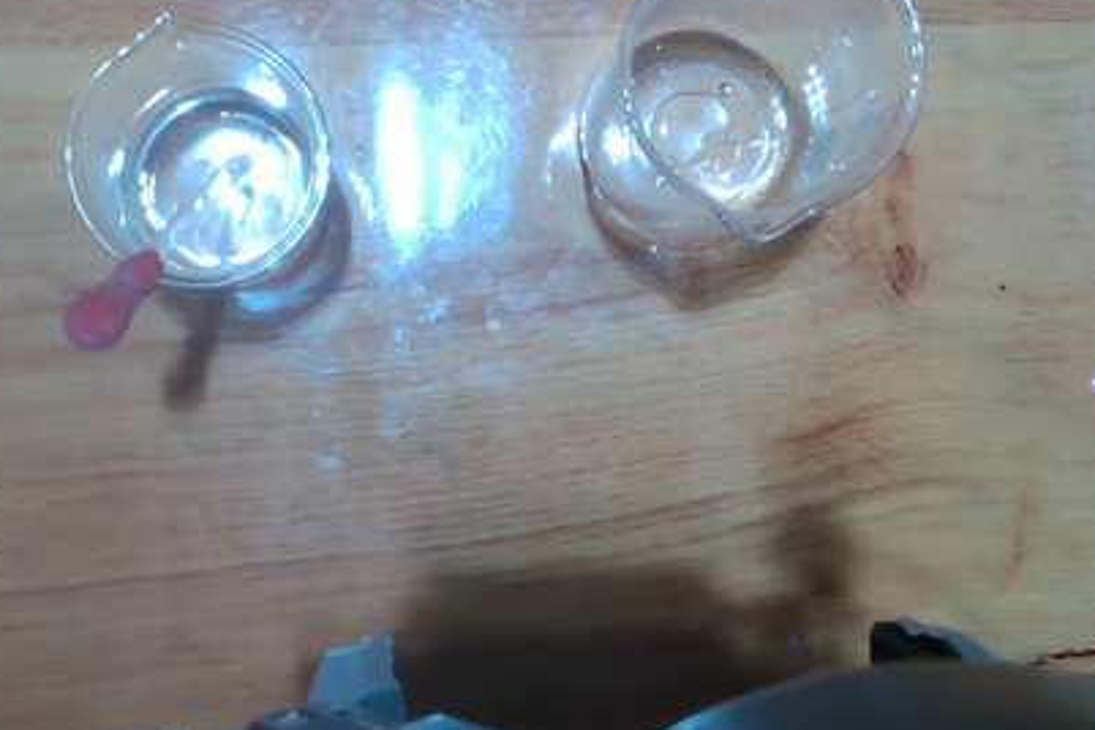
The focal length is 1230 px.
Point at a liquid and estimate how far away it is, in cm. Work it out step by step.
Position in the image: (712, 102)
Edges: (663, 162), (764, 62)
Apparent size = sqrt((764 - 663)^2 + (162 - 62)^2) = 142 px
Physical size: about 4.7 cm
Distance = focal length * physical size / apparent size = 1230 * 4.7 / 142 = 40.7 cm
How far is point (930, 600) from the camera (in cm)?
42.8
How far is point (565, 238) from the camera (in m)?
0.423
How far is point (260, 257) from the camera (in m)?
0.412
